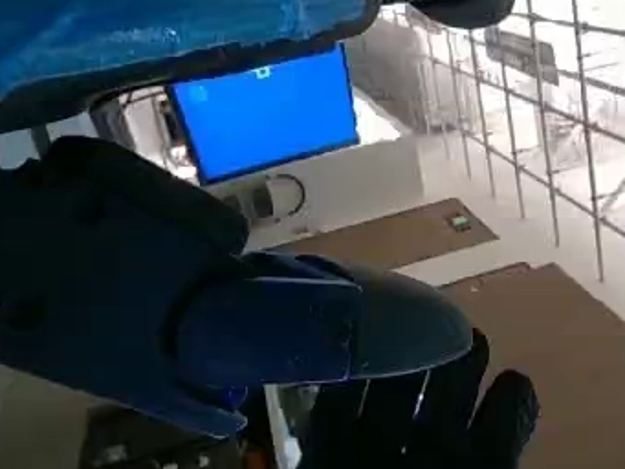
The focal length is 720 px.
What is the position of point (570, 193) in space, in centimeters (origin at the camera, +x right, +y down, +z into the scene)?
(151.5, -23.9, 410.0)

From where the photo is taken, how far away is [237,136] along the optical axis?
145.2 cm

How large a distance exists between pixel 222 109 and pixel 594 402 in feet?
6.654

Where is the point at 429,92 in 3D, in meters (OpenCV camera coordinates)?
(0.879, -1.065, 5.276)

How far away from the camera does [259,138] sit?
1.460 m

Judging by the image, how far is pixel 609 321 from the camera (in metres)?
3.173

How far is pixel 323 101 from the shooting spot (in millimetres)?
1452

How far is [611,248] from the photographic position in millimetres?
3730

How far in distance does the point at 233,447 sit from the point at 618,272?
82.89 inches

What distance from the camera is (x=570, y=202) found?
408.9 cm

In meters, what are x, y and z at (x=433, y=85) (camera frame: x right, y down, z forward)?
(0.912, -1.128, 5.306)

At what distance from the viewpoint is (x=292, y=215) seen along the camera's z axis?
5.128 meters

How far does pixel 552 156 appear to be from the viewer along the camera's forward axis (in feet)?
13.846

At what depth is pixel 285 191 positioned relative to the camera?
5.129 metres

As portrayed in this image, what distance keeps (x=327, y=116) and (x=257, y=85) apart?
0.511 feet
